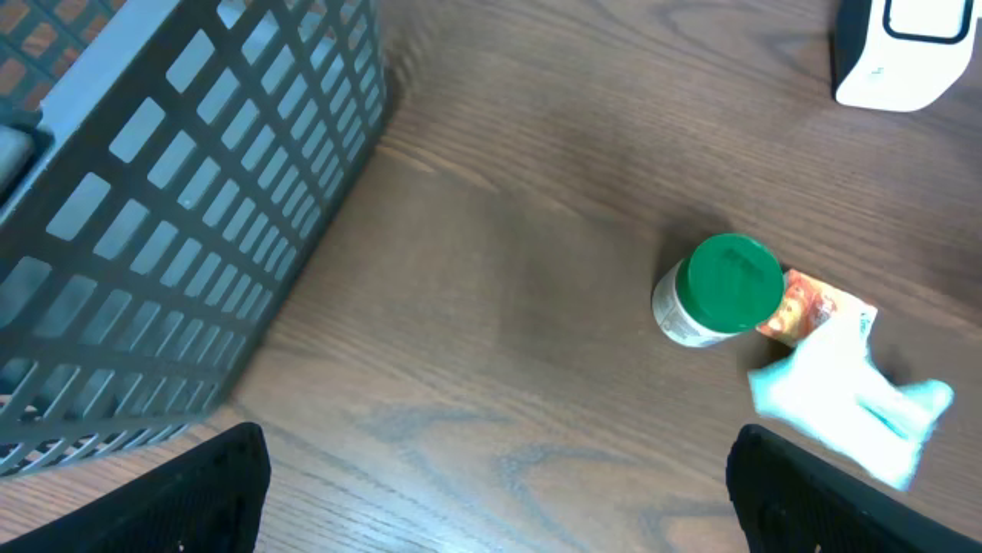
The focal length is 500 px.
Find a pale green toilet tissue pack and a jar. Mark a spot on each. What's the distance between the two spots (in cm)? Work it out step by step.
Pale green toilet tissue pack: pixel (823, 390), depth: about 36.1 cm
Jar: pixel (717, 294), depth: about 33.1 cm
Offset across the image: about 11.7 cm
Depth offset = 36.1 - 33.1 = 3.0 cm
Total distance = sqrt(offset across the image^2 + depth offset^2) = sqrt(11.7^2 + 3.0^2) = 12.1 cm
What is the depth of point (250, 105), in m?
0.246
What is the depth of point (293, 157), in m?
0.307
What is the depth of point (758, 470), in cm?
8.4
